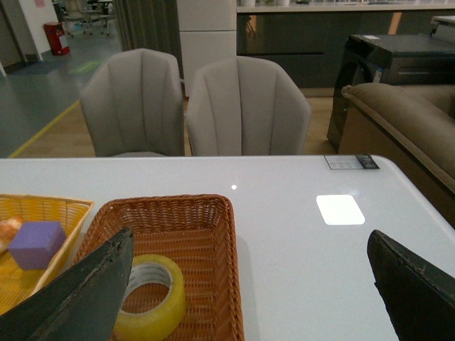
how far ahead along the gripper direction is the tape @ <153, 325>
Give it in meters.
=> Approximately 0.135 meters.
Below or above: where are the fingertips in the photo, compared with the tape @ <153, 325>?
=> The fingertips appear above the tape @ <153, 325> in the photo.
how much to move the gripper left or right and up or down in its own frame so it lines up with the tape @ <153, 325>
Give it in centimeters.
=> The gripper should go 10.1 centimeters left and 27.2 centimeters down.
